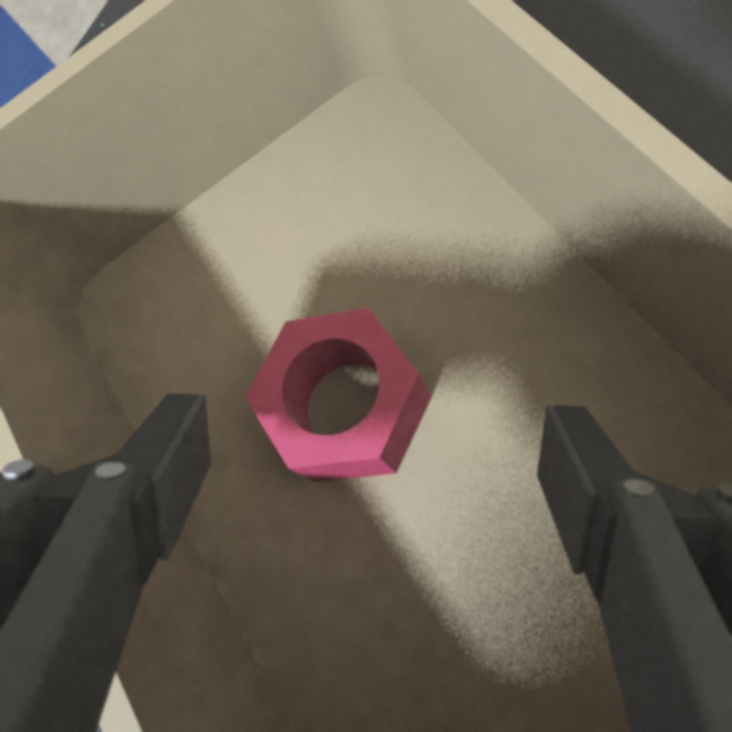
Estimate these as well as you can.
In this image, how far are the gripper's fingertips from the bin near (468, 263)?
(a) 2.3 centimeters
(b) 6.8 centimeters
(c) 3.9 centimeters
(b)
In this image, how far are the gripper's fingertips from the nut near (302, 373)?
(a) 4.1 centimeters
(b) 2.0 centimeters
(c) 17.2 centimeters
(d) 8.4 centimeters
(a)
In this image, how far are the gripper's fingertips from the spot at (511, 445)?
(a) 0.5 centimeters
(b) 4.4 centimeters
(c) 1.0 centimeters
(d) 2.1 centimeters
(b)
In this image, how far are the gripper's fingertips from the spot at (105, 293)?
(a) 24.7 centimeters
(b) 11.9 centimeters
(b)
In this image, how far are the gripper's fingertips from the spot at (250, 140)?
(a) 2.5 centimeters
(b) 5.4 centimeters
(c) 11.8 centimeters
(c)
